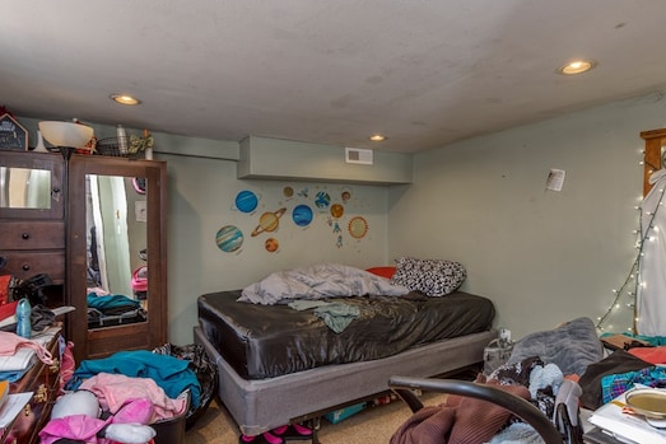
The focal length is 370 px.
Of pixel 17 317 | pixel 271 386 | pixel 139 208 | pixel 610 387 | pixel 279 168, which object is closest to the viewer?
pixel 610 387

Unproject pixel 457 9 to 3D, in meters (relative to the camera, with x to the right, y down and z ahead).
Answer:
(0.46, -0.78, 1.33)

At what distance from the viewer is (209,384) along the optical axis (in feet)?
8.39

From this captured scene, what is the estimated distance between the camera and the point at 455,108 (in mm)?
2501

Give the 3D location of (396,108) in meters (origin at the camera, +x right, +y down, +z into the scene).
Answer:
(0.44, -0.78, 2.53)

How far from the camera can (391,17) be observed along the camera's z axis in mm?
1404

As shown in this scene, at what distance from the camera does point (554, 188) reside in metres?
2.72

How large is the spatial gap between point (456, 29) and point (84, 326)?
115 inches

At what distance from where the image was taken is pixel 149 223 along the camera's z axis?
2.88 metres

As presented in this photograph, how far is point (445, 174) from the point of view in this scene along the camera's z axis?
3.71 m

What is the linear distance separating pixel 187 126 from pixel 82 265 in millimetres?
1295

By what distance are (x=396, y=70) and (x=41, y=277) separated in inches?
96.0

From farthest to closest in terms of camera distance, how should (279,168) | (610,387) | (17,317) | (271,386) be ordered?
(279,168)
(271,386)
(17,317)
(610,387)

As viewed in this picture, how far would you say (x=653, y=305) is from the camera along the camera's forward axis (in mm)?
2111

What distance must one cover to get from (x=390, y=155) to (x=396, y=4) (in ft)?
8.89

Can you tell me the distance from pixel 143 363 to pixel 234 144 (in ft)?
6.73

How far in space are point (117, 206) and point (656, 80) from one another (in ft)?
11.6

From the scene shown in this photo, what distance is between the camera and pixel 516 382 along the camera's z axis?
1486 mm

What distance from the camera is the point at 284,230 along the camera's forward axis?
3.95 m

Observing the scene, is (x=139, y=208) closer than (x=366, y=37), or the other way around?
(x=366, y=37)

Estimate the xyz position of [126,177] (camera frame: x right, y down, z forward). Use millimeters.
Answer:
(-1518, -327, 2789)

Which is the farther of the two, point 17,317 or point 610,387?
point 17,317
